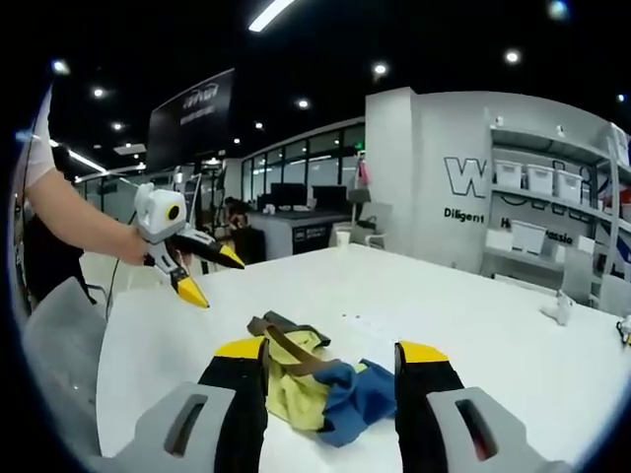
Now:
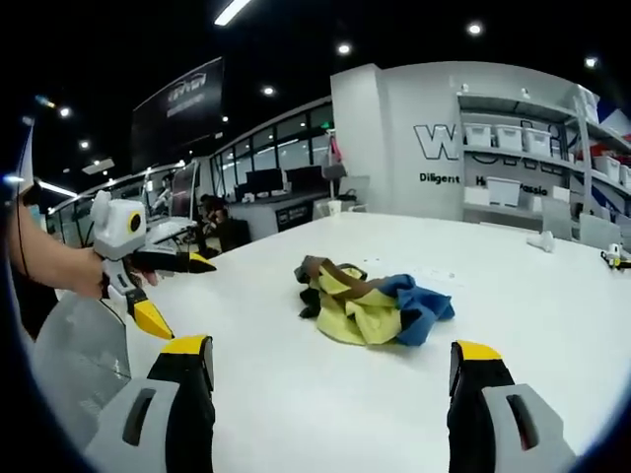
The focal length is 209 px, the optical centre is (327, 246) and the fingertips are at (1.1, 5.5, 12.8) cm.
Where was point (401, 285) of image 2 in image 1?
[337, 380]
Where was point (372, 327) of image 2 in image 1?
[300, 409]
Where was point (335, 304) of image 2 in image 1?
[278, 370]
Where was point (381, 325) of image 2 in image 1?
[310, 410]
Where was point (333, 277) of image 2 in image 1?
[279, 344]
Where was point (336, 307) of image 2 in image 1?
[278, 374]
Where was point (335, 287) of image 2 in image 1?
[281, 354]
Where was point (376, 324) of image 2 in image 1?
[306, 407]
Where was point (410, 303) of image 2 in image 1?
[343, 403]
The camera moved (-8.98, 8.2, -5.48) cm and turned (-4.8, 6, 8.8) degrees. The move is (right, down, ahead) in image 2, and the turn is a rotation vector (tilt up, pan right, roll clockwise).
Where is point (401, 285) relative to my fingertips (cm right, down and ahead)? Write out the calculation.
Same point in image 1: (337, 380)
Lens distortion: too large to triangulate
Depth ≈ 27.8 cm
Right of the camera ≈ 10.4 cm
Down from the camera ≈ 5.5 cm
From the fingertips = (right, down, depth) − fingertips = (10.4, 5.5, 27.8) − (1.1, 5.5, 12.8) = (9.3, 0.0, 15.0) cm
Between the fingers? no
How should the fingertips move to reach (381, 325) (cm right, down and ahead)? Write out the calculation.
Same point in image 1: (310, 410)
Lens distortion: significant, but it mostly cancels in the depth
With the camera's turn undone = (310, 410) rotated by (4.8, -6, -8.8) degrees = (312, 387)
Parallax in x = 312 − 381 = -69 px
Pixels from centre = 312 − 327 = -15 px
Depth = (focal length × move right − pixels from centre × move ahead) ÷ parallax = (209 × (-8.98) − (-15) × (-5.48)) ÷ (-69) = (-1876.82 − 82.2) ÷ (-69) = -1959.02 ÷ (-69) = 28.4 cm
Right of the camera ≈ 7.9 cm
Down from the camera ≈ 11.5 cm
From the fingertips = (right, down, depth) − fingertips = (7.9, 11.5, 28.4) − (1.1, 5.5, 12.8) = (6.8, 6.0, 15.6) cm
Between the fingers? no
